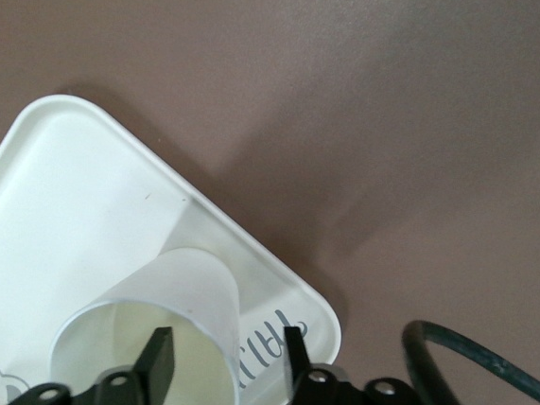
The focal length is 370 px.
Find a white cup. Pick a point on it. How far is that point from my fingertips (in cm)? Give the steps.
Where the fingertips would meet: pixel (226, 344), depth ≈ 16.4 cm
White cup: pixel (184, 290), depth ≈ 15.7 cm
Forward = object depth - fingertip depth = 15.7 - 16.4 = -0.7 cm
Right of the fingertips ≈ -1.7 cm
Down from the fingertips ≈ -2.6 cm
Total distance = √(forward² + right² + down²) = √((-0.7)² + (-1.7)² + (-2.6)²) = 3.2 cm
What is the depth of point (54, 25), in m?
0.191
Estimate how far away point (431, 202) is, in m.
0.197
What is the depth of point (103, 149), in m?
0.201
